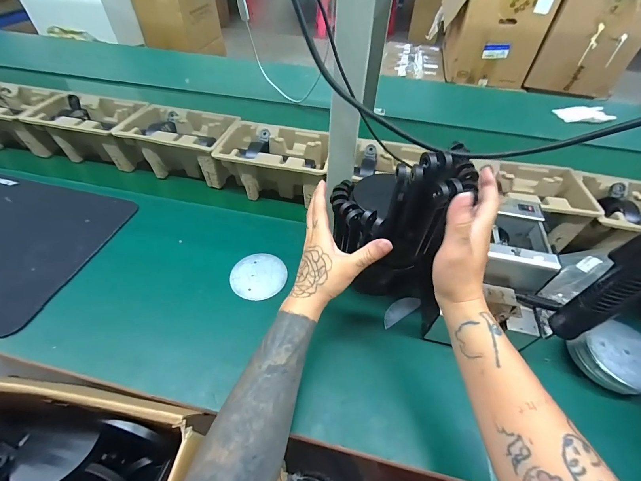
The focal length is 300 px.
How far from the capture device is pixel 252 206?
2.179 ft

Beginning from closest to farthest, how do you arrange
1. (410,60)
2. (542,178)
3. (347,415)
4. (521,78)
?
(347,415), (542,178), (521,78), (410,60)

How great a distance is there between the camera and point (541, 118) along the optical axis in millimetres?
989

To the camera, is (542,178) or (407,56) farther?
(407,56)

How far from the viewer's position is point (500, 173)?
56.7cm

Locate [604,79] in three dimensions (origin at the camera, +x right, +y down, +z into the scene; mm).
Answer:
(1295, -735, 1380)

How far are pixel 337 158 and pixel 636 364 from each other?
0.48m

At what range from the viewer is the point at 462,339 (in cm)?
30.1

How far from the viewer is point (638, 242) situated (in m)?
0.27

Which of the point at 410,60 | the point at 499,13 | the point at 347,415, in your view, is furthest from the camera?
the point at 410,60

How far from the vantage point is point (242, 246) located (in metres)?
0.57

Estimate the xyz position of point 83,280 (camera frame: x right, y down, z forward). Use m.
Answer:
(-0.379, 0.064, 0.485)

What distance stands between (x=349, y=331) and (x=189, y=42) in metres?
2.46

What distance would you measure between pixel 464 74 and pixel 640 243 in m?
1.57

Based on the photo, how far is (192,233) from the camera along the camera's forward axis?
57.7 centimetres

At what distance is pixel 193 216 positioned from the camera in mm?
605

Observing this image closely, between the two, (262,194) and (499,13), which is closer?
(262,194)

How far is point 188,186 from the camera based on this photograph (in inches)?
26.99

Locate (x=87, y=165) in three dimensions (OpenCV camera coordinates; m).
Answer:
(-0.566, -0.182, 0.735)

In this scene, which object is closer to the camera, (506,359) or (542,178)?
(506,359)

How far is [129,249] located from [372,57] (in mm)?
736

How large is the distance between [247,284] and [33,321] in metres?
0.31

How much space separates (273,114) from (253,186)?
1.979ft
